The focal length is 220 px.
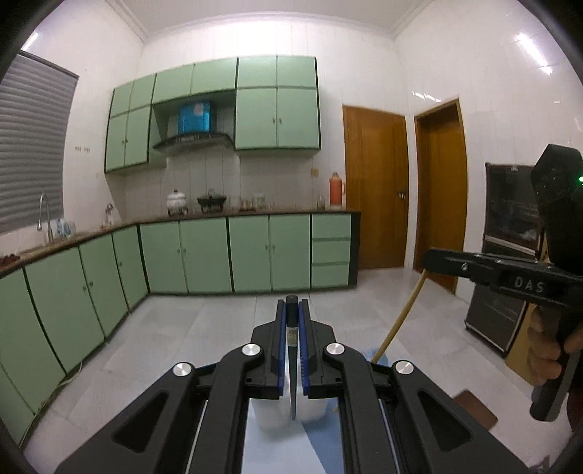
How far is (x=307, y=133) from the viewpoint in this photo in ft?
6.047

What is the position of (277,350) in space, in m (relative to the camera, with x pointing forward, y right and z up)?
(0.082, -0.006, -0.041)

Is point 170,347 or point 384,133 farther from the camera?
point 384,133

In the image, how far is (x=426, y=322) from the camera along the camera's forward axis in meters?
1.449

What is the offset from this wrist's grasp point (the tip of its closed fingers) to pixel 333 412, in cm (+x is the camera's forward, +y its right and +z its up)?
(23.5, 8.8, -30.7)

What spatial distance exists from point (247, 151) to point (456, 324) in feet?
7.722

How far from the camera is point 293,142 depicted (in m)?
1.852

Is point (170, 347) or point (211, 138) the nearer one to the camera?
point (170, 347)

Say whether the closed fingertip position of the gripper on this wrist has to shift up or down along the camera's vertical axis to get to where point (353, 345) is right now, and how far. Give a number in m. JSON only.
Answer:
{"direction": "down", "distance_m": 0.595}

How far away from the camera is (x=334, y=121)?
2235 millimetres

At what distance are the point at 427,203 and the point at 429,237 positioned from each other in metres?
0.435

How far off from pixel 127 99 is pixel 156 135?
635 mm

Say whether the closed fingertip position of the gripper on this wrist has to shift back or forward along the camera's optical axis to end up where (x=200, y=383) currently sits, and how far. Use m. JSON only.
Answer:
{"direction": "back", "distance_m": 0.066}

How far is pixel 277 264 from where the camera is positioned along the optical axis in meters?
2.005

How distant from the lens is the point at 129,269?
1.610 m

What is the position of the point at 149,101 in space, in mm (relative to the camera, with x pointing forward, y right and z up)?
(1579, -1458, 1511)

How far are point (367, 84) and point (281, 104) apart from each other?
1.340 meters

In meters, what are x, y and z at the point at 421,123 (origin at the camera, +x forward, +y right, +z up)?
(2.143, 1.635, 1.568)

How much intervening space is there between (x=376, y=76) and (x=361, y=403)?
323.6cm

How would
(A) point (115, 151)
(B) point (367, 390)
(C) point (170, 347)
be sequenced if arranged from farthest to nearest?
(A) point (115, 151) > (C) point (170, 347) > (B) point (367, 390)

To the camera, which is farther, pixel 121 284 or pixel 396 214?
pixel 396 214

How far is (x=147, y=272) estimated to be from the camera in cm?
190.6

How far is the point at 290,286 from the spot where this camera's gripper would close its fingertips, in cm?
197.0

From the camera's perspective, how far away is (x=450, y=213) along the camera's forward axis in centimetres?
200.2

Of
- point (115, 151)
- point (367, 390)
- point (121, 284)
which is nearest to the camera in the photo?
point (367, 390)

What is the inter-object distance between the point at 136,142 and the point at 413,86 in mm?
3327

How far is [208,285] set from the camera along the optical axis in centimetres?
200.1
